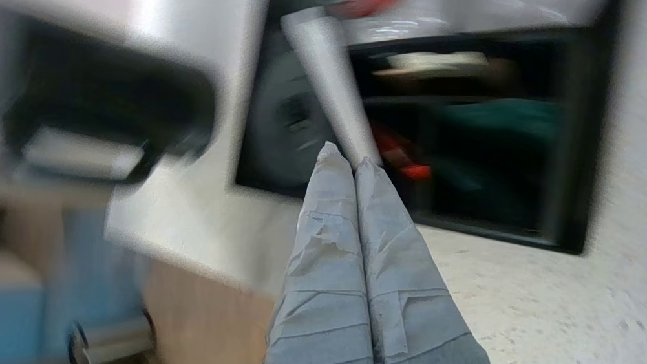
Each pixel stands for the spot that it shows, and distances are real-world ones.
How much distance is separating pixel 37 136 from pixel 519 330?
0.44m

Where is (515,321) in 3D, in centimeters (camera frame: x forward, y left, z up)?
(27.5, -12.8, -9.3)

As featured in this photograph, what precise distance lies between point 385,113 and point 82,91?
0.29 metres

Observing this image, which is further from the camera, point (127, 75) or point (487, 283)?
point (127, 75)

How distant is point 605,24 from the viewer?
0.27 metres

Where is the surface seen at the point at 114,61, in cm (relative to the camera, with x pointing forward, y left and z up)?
(42.2, 21.2, 12.2)

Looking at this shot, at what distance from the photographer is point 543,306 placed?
26.6 cm

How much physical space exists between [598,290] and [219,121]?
0.41 metres

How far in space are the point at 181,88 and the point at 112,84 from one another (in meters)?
0.08

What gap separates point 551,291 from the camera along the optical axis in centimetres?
26.4

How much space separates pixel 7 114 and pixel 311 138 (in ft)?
0.86

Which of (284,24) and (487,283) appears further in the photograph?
(284,24)

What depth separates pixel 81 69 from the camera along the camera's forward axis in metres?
0.40

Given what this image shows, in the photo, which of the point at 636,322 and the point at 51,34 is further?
the point at 51,34

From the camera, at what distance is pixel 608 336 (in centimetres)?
24.3

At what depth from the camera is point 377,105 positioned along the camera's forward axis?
0.28 m

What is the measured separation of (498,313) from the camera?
282 mm

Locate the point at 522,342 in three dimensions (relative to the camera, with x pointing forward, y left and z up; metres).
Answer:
(0.270, -0.131, -0.107)

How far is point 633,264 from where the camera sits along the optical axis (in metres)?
0.24

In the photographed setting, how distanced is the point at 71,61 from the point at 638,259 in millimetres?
475

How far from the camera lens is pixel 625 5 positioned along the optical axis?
0.874 feet
